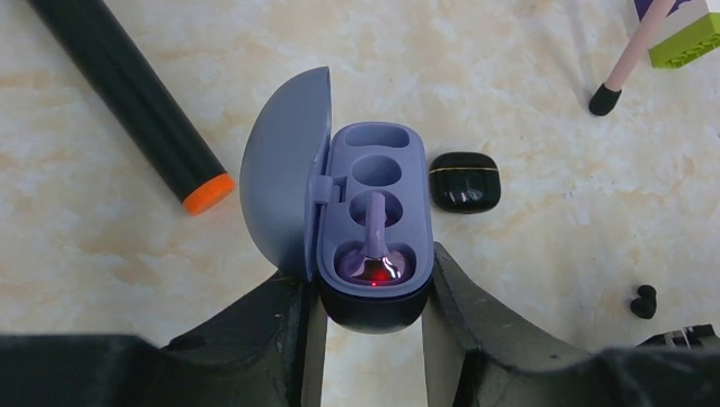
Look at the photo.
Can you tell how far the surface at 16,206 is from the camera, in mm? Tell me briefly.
Along the camera's viewing axis, the surface at 16,206 is 284 mm out.

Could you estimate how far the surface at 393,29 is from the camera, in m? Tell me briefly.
The distance between the lens and the surface at 393,29 is 0.380 m.

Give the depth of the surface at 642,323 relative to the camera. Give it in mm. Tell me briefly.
The surface at 642,323 lies at roughly 383 mm from the camera.

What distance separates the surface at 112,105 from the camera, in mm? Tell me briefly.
The range from the camera to the surface at 112,105 is 288 mm.

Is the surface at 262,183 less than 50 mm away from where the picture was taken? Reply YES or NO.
NO

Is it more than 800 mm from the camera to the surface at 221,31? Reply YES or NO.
NO

